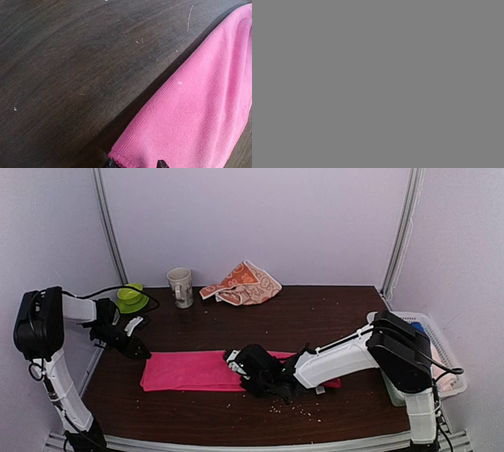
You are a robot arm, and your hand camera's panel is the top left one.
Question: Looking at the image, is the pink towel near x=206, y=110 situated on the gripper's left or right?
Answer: right

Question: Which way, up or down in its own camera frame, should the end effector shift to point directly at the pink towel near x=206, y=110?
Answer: up

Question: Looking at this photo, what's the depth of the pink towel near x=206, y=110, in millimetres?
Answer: 134

